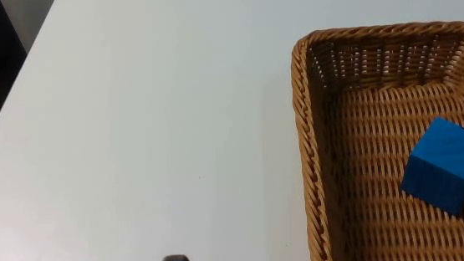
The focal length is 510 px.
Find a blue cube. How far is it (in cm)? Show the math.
Position in the image: (443, 165)
Endpoints: (426, 202), (462, 127)
Size in the image = √((462 - 426)² + (202 - 127)²) = 83 px
Physical size ≈ 7.0 cm
Distance = focal length × physical size / size in the image = 510 × 7.0 / 83 = 43.0 cm
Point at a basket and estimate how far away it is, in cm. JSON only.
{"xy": [305, 143], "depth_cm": 44.1}
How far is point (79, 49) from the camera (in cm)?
67.4
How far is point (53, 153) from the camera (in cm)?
55.6
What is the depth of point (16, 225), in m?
0.498
